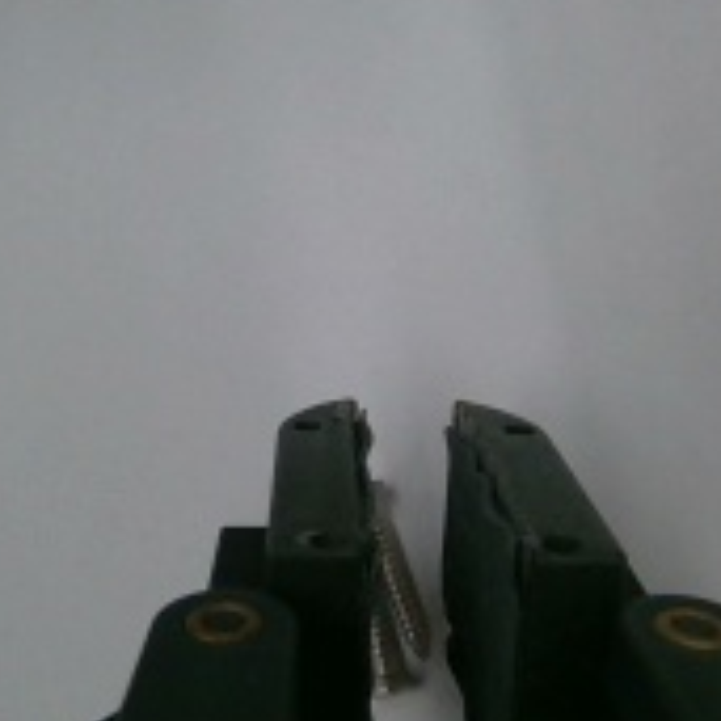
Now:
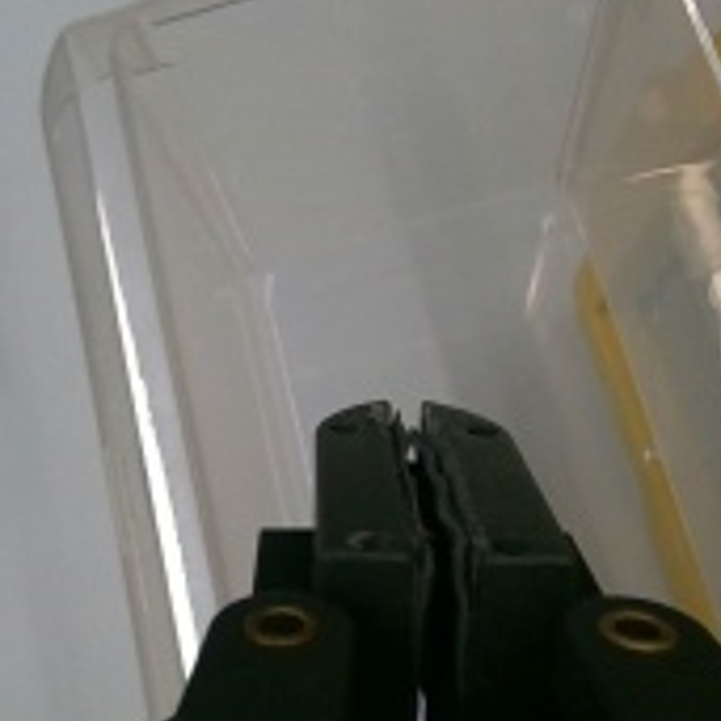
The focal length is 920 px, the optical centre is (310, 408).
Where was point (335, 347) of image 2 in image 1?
out of view
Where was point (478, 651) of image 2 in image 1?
on the gripper
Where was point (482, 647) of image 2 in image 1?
on the gripper
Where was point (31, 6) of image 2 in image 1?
out of view
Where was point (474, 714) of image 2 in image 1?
on the gripper
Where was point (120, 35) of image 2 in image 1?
out of view
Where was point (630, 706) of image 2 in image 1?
on the gripper
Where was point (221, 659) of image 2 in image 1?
on the gripper
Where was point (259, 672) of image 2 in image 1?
on the gripper
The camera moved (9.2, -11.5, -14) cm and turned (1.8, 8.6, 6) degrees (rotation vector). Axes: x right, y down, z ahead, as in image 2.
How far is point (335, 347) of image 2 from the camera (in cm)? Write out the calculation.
Same point in image 1: out of view, so can't triangulate
Estimated depth ~ 30.9 cm
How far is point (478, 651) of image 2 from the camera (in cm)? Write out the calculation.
Same point in image 1: it moves with the camera, so can't triangulate
Estimated depth ~ 7.3 cm
